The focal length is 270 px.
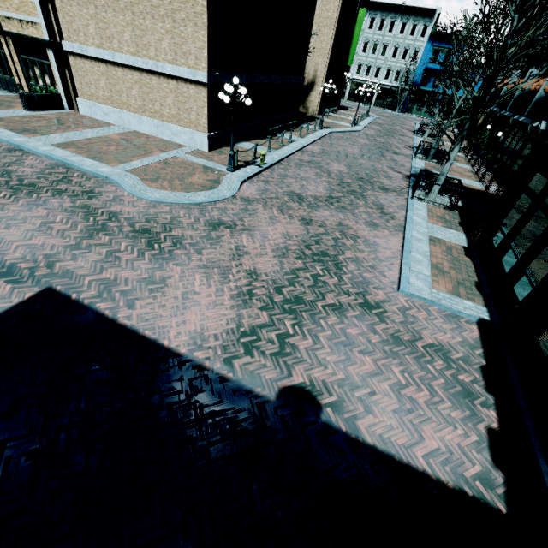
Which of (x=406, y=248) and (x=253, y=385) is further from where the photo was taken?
(x=406, y=248)

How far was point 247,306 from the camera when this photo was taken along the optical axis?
6559 millimetres

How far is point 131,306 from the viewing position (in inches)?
239

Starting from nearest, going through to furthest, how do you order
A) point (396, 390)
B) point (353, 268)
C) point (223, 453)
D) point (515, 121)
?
point (223, 453)
point (396, 390)
point (353, 268)
point (515, 121)

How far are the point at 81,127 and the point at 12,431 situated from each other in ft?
54.6

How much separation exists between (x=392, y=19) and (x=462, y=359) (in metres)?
57.7

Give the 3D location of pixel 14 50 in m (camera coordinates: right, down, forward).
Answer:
(-15.77, -13.59, 16.62)

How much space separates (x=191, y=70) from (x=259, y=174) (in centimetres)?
566

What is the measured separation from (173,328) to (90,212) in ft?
18.7

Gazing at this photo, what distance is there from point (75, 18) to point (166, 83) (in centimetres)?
581

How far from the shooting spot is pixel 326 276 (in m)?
7.95

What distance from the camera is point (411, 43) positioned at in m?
43.7

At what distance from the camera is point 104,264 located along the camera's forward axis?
6984 mm

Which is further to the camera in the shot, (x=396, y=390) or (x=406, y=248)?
(x=406, y=248)

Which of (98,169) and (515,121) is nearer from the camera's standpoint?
(98,169)

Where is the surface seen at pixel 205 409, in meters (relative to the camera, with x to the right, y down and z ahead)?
(-1.14, 2.27, 4.59)

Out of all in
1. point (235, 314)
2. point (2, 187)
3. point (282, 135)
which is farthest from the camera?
point (282, 135)

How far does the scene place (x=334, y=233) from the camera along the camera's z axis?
1010 cm

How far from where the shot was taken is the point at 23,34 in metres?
15.5

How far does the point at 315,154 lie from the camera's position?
722 inches

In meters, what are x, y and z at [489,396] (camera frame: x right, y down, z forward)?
(4.42, 2.51, 5.63)

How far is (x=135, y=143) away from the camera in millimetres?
14273

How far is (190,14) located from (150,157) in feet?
20.4
